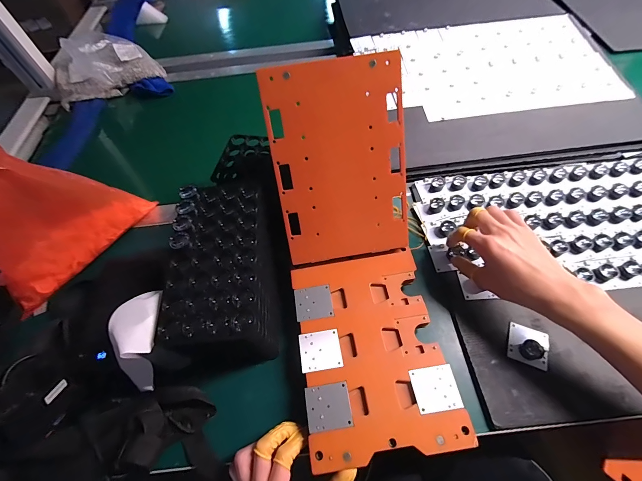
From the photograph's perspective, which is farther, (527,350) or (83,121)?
(83,121)

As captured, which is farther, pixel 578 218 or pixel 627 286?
pixel 578 218

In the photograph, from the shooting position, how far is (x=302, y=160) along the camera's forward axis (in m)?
0.360

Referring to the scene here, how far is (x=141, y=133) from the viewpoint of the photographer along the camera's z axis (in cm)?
78.5

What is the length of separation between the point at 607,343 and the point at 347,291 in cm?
26.7

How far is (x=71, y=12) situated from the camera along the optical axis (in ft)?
5.462

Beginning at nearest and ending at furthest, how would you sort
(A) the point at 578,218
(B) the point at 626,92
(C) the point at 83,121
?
(A) the point at 578,218 < (B) the point at 626,92 < (C) the point at 83,121

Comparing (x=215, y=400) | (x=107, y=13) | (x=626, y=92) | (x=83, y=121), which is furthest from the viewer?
(x=107, y=13)

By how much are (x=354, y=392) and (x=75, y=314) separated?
38.8cm

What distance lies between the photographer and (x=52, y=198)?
395mm

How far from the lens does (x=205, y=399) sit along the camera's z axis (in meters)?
0.347

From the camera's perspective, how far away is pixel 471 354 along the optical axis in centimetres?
36.6

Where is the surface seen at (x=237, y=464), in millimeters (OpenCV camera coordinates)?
(-86, 232, 300)

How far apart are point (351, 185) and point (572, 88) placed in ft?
1.674

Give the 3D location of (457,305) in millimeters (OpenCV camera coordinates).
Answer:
(185, 90, 400)

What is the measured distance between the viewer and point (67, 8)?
1647 mm

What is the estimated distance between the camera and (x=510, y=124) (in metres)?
0.532

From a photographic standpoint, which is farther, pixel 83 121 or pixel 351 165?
pixel 83 121

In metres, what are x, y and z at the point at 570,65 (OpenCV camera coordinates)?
(0.485, -0.339, 0.588)

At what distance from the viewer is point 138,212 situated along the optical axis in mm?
496

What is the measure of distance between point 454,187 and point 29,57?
94.7 cm

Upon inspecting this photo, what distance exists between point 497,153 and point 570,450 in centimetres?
60.3

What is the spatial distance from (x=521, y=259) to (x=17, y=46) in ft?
3.407
